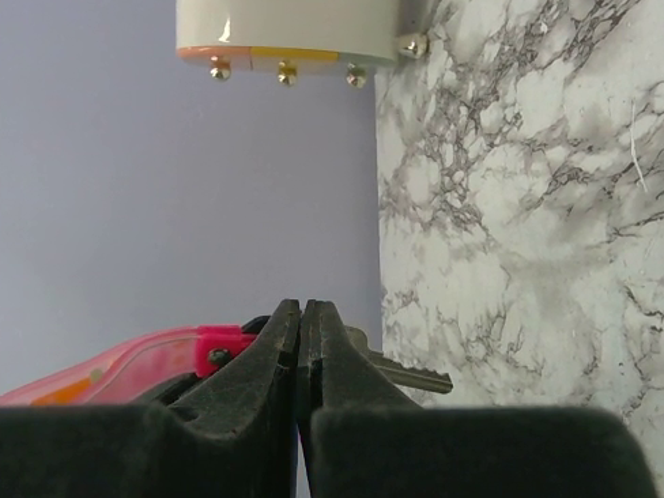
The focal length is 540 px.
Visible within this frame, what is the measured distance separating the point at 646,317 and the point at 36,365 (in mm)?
763

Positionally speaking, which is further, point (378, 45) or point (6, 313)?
point (6, 313)

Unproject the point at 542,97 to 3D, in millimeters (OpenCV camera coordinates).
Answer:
(126, -91, 320)

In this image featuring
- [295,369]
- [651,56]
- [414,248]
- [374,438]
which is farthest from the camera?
[414,248]

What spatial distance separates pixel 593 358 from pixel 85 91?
0.747m

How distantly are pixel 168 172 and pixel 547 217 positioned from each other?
592 millimetres

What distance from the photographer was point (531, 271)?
336 mm

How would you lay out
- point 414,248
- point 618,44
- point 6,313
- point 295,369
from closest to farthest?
point 295,369 < point 618,44 < point 414,248 < point 6,313

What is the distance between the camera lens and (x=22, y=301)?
0.744 metres

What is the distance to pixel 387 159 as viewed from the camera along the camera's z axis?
71.3cm

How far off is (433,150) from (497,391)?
239 mm

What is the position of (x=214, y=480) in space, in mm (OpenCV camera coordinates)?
(-9, 18, 42)

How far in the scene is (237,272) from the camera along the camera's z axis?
781 mm

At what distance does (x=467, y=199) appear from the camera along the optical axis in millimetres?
439

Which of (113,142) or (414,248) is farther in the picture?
(113,142)

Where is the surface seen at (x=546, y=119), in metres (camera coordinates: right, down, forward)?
(0.127, -0.077, 0.315)

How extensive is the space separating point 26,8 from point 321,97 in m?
0.441

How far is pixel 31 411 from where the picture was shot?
0.036 metres

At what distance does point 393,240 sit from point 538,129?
1.211 feet

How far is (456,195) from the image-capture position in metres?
0.464

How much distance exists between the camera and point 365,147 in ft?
2.658

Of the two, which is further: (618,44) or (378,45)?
(378,45)

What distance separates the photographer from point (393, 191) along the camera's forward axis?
0.675m
